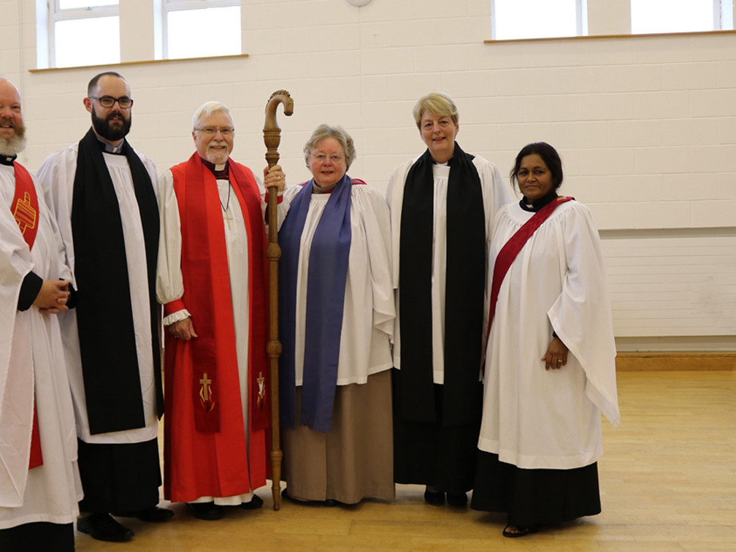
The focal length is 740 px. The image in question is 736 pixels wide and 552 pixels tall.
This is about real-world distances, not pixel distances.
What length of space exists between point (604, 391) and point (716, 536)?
773 millimetres

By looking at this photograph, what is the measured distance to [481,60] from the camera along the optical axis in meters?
6.78

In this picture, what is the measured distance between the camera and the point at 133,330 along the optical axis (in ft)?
10.4

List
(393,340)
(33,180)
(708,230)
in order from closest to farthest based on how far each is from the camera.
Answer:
(33,180)
(393,340)
(708,230)

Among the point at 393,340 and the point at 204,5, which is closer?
the point at 393,340

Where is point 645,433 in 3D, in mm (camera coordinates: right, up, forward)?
(1790, -1016, 4731)

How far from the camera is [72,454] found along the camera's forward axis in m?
2.91

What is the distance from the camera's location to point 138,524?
3308 mm

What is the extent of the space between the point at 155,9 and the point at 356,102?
222 cm

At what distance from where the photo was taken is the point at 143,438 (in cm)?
317

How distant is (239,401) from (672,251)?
4.93m

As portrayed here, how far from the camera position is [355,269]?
11.2 ft

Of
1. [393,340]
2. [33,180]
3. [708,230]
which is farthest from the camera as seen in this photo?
[708,230]

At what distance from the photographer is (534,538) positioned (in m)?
3.09

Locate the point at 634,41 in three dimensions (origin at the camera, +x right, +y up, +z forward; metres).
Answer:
(2.42, 2.13, 6.63)

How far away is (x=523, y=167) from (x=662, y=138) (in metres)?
4.15

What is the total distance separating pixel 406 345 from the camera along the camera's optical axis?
344 cm

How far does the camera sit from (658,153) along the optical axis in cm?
673

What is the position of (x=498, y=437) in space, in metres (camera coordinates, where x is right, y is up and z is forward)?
(0.57, -0.71, 3.21)

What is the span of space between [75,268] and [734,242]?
5.89 m

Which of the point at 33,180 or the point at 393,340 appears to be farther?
the point at 393,340

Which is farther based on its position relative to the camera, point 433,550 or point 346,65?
point 346,65

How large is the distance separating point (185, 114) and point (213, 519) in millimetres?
4800
